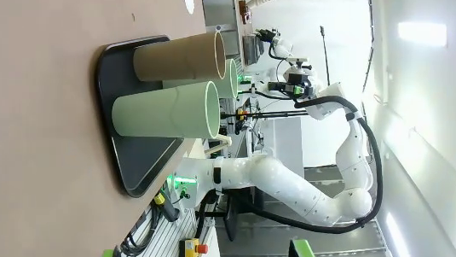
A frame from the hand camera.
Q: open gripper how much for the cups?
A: Approx. 7.0 cm
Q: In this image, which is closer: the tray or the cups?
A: The cups
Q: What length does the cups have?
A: Approx. 16.6 cm
